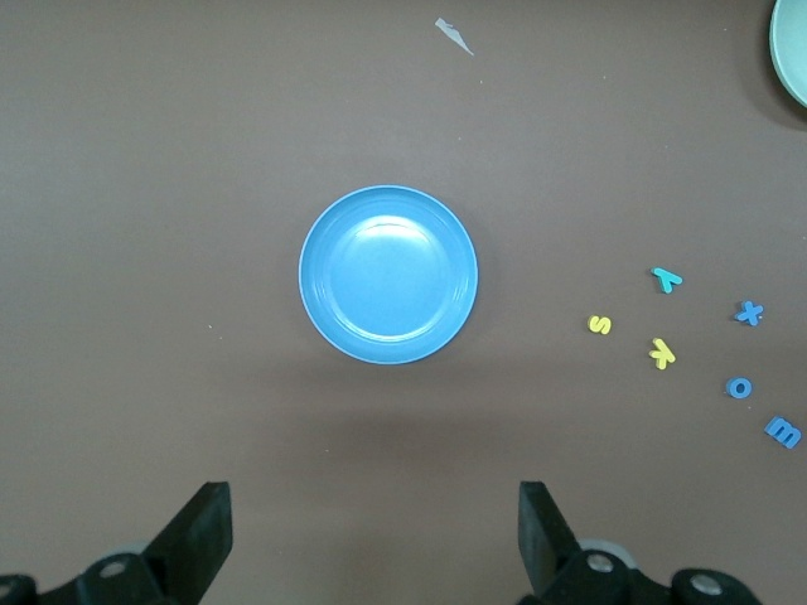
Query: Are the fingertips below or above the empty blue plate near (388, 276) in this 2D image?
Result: Below.
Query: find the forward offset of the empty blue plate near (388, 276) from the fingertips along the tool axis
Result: Approximately 39.9 centimetres.
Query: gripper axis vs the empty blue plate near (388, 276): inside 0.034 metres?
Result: no
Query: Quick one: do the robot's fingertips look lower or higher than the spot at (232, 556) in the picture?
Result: Higher.
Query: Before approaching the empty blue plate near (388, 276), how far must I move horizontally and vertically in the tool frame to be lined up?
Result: 1.1 centimetres to the left, 6.3 centimetres up.
